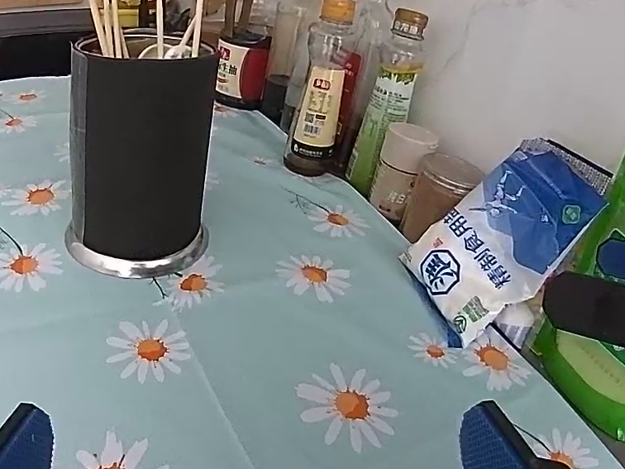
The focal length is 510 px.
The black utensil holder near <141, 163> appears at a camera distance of 33.4 centimeters.
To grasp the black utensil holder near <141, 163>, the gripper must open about 9.9 centimeters.
